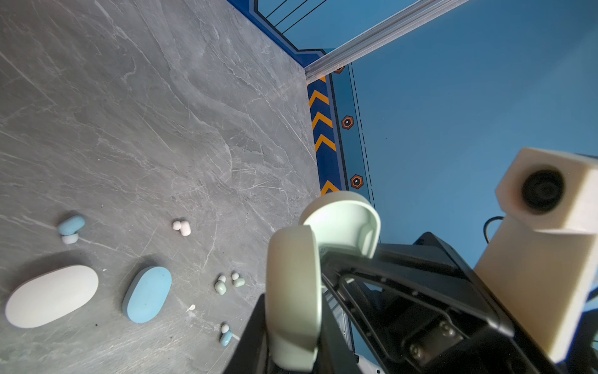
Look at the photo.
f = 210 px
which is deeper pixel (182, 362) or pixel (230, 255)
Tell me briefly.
Pixel (230, 255), by depth.
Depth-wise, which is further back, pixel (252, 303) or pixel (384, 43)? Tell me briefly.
My answer is pixel (384, 43).
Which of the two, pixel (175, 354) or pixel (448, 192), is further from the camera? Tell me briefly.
Pixel (448, 192) is more distant.
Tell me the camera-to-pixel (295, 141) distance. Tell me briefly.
Looks like 24.9 inches.
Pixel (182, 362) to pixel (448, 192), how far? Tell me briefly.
approx 26.8 inches
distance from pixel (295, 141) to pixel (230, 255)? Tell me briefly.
roughly 14.3 inches
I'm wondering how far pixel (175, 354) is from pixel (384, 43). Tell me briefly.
Roughly 34.2 inches in a straight line.
